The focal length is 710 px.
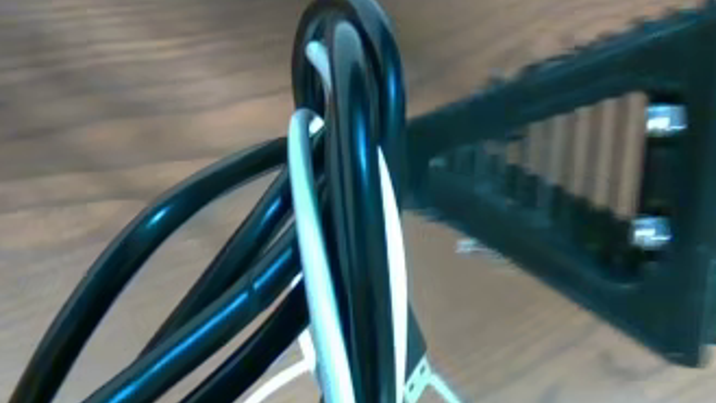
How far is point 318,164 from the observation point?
0.107 meters

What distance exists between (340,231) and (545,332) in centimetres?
40.2

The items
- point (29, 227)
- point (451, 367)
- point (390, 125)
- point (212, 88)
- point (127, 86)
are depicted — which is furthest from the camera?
point (451, 367)

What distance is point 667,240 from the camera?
127 millimetres

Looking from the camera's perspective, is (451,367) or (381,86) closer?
(381,86)

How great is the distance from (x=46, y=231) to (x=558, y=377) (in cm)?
32.8

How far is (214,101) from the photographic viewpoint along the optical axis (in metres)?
0.380

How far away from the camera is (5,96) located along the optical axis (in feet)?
1.060

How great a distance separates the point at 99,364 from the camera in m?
0.313

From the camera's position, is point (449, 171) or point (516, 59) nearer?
point (449, 171)

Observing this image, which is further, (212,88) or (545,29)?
(545,29)

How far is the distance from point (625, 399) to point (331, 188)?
18.26 inches

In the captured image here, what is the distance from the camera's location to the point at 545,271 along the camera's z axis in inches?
5.64

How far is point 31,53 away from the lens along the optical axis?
334mm

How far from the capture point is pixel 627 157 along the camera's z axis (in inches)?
5.24

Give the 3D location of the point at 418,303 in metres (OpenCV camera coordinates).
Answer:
(0.036, 0.061, 0.418)

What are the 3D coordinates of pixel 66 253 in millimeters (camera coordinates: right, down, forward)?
(-131, 24, 319)

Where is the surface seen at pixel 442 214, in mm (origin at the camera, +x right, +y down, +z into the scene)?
(19, 3, 158)

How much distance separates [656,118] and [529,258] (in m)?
0.037

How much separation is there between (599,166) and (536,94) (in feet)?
0.062

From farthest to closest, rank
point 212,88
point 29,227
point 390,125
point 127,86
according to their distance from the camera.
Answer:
point 212,88, point 127,86, point 29,227, point 390,125

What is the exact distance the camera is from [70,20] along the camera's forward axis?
34.9 cm

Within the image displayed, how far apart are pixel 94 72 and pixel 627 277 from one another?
11.42 inches
